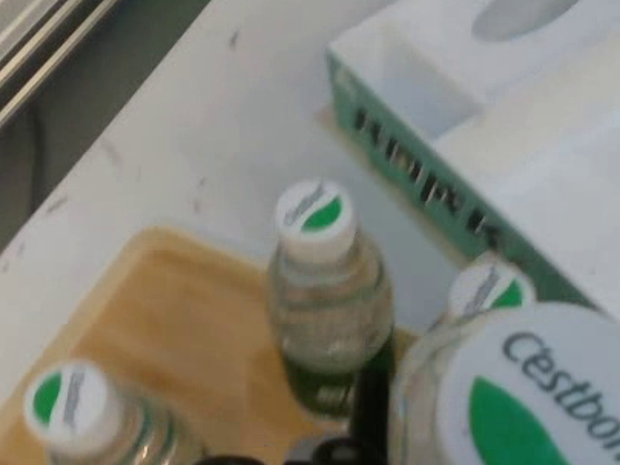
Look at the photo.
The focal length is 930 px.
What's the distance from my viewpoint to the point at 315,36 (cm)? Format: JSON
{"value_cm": 70.3}
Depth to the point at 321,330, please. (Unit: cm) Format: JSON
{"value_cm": 41.3}
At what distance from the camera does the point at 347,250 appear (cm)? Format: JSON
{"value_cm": 38.5}
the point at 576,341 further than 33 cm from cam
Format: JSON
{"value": false}
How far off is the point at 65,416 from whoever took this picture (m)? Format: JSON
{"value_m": 0.337}
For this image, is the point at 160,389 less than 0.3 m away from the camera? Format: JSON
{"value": false}
